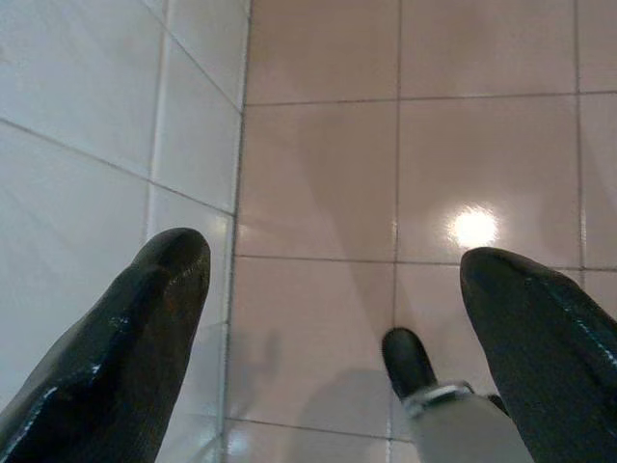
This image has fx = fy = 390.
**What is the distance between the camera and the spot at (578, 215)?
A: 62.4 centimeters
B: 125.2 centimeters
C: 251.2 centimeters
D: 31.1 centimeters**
A

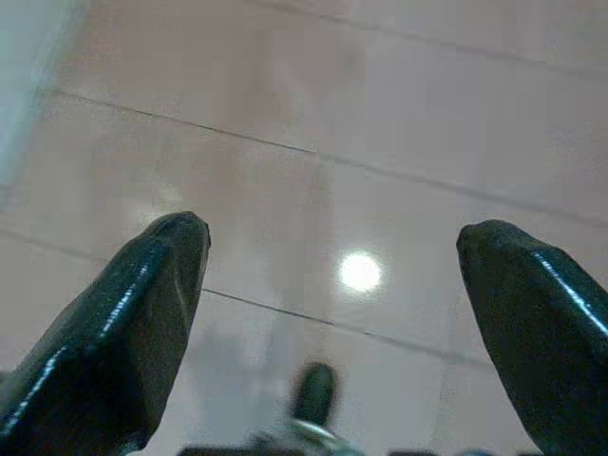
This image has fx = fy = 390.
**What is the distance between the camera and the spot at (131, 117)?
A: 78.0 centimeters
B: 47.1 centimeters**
A

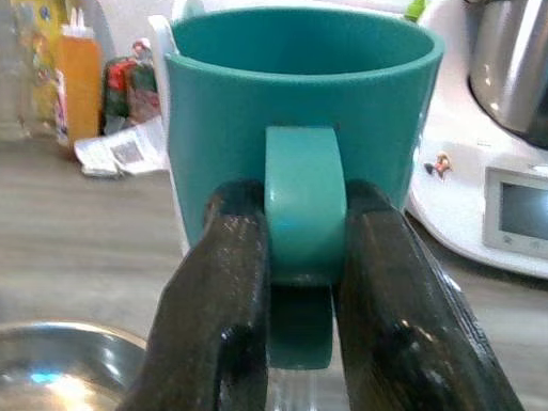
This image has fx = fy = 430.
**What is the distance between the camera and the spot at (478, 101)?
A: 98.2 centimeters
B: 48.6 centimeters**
B

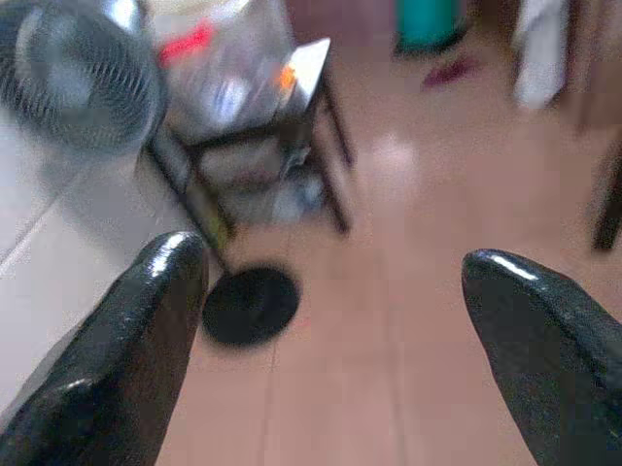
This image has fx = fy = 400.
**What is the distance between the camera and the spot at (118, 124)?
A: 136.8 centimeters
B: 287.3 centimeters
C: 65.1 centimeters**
C

